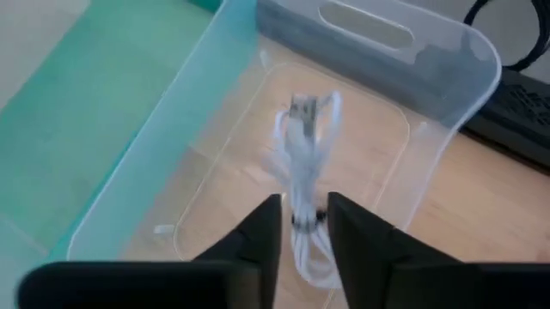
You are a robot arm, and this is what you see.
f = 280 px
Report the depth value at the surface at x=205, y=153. 8.4 inches
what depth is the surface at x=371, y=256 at 2.6 inches
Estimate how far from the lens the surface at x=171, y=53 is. 9.3 inches
